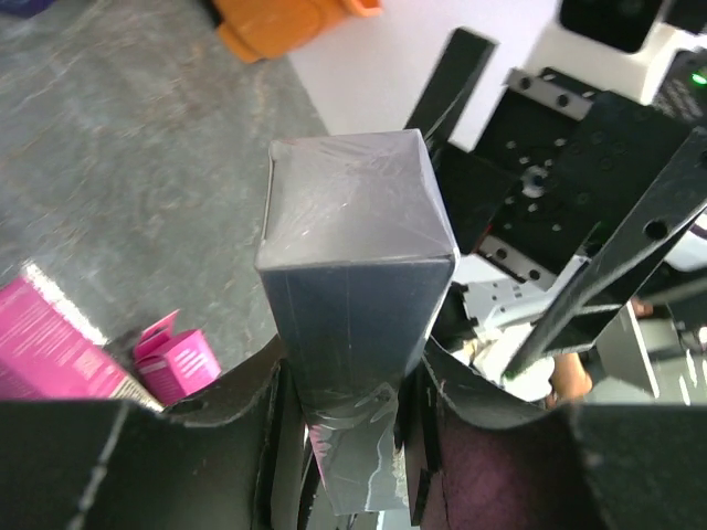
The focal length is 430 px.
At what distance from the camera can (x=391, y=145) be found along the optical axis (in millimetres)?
98

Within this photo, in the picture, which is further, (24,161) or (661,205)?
(24,161)

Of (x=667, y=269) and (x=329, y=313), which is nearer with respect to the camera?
(x=329, y=313)

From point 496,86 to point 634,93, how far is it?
22.94 inches

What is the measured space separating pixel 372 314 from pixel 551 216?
0.165 metres

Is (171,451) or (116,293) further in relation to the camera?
(116,293)

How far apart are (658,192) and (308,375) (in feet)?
0.506

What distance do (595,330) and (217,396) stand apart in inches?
7.24

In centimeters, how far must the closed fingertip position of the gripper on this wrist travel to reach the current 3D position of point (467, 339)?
44.8

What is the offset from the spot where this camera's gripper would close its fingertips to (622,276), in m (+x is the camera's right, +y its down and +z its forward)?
(0.113, -0.014, 0.033)

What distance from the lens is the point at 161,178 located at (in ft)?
1.203

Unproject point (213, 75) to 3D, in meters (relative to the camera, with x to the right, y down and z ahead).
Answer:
(-0.167, -0.219, 0.492)

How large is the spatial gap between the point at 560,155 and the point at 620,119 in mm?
27

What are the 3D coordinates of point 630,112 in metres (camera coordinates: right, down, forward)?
(0.117, -0.067, 0.185)

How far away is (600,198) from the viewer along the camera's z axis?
19.7 cm

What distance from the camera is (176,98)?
418mm

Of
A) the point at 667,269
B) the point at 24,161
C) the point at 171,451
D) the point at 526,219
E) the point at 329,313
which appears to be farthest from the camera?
the point at 667,269

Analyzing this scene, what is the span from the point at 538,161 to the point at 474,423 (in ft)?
0.668

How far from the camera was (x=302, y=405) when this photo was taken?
3.74 inches

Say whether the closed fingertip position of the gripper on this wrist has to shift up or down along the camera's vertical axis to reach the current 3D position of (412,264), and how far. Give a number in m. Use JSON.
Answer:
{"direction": "up", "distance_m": 0.019}

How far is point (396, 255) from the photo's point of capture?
74 millimetres

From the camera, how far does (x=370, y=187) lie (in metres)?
0.087

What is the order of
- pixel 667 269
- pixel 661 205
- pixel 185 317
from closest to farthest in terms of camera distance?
pixel 661 205
pixel 185 317
pixel 667 269

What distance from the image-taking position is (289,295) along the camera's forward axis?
3.06 inches

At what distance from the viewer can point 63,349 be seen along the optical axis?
0.717 ft

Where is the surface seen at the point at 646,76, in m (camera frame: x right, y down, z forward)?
(0.129, -0.085, 0.192)

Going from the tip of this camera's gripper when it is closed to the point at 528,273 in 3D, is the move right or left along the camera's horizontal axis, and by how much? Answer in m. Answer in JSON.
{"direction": "right", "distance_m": 0.090}
